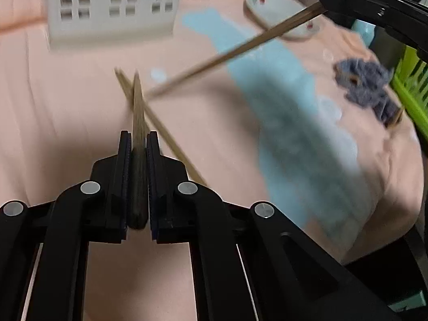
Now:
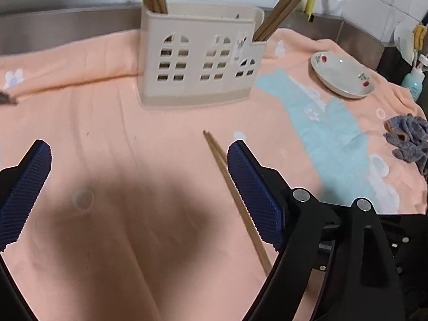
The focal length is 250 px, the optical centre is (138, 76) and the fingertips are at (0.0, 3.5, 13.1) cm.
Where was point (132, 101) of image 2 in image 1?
[41, 46]
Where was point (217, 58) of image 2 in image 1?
out of view
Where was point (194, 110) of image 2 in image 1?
[107, 50]
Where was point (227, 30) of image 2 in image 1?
out of view
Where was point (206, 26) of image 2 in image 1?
out of view
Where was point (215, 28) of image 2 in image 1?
out of view
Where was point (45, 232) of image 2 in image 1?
out of view
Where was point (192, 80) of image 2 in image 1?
[100, 16]
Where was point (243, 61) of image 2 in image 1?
out of view
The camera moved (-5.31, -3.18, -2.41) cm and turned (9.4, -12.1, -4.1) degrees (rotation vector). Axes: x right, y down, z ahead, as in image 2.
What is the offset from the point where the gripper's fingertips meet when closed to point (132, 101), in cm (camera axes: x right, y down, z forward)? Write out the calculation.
Match in image 1: (41, 46)
Lens distortion: too large to triangulate
Depth by eye ≈ 37.0 cm
Right of the camera = (x - centre x) × depth / focal length = (132 - 138) × 37.0 / 250 = -0.9 cm
Down from the camera = (y - centre y) × depth / focal length = (101 - 76) × 37.0 / 250 = 3.7 cm
From the fingertips = (right, down, depth) - fingertips = (-0.9, 3.7, 37.0) - (0.0, 3.5, 13.1) = (-0.9, 0.2, 23.9) cm
Between the fingers? no
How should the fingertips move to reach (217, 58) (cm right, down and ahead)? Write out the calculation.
Match in image 1: out of view, so can't triangulate
Depth by eye ≈ 33.0 cm
Right of the camera ≈ 10.7 cm
Down from the camera ≈ -2.4 cm
From the fingertips = (right, down, depth) - fingertips = (10.7, -2.4, 33.0) - (0.0, 3.5, 13.1) = (10.7, -5.9, 19.9) cm
Between the fingers? no
